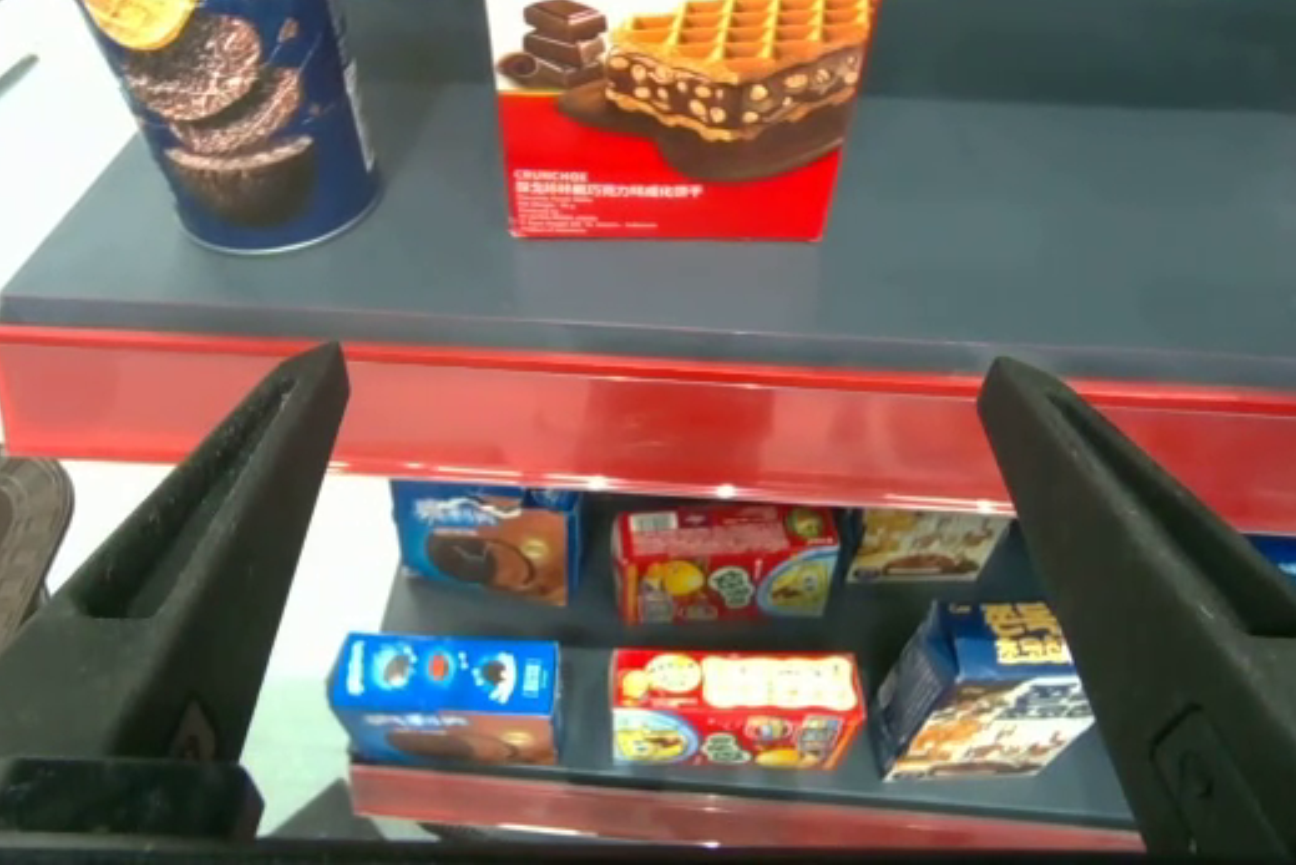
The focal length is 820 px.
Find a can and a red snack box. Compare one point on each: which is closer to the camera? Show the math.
Can: pixel (218, 38), depth ≈ 20.5 cm
Red snack box: pixel (711, 706), depth ≈ 47.6 cm
Comparison: 20.5 < 47.6
Closer to the camera: can
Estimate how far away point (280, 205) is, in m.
0.240
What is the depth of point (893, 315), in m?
0.228
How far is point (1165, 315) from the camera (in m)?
0.228
